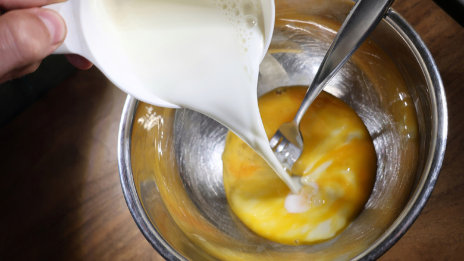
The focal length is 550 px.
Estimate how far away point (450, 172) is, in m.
0.36
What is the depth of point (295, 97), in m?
0.41
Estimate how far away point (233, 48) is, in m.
0.32
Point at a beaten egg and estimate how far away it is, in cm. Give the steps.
Pixel: (316, 171)
Opposite edges: (250, 228), (356, 114)
Size in pixels = √((356 − 250)² + (228 − 114)²) = 156 px
Physical size ≈ 11.0 cm
Depth = focal length × physical size ÷ size in pixels = 550 × 11.0 ÷ 156 = 38.8 cm
